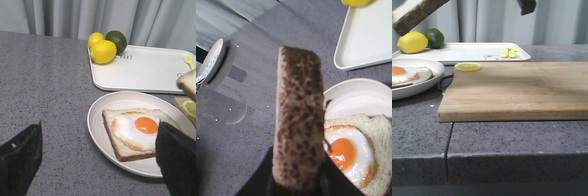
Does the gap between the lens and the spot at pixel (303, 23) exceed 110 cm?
No
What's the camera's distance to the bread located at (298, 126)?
Somewhere near 8.6 cm.
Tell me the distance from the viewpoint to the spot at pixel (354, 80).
That's 33.1 cm.
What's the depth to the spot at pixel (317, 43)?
Maybe 50.7 cm.
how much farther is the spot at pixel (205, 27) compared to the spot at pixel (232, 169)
Roughly 58.5 cm farther from the camera.
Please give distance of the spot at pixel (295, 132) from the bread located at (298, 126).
Estimated: 0.2 cm.
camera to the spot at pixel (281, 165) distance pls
Roughly 8.5 cm from the viewpoint.
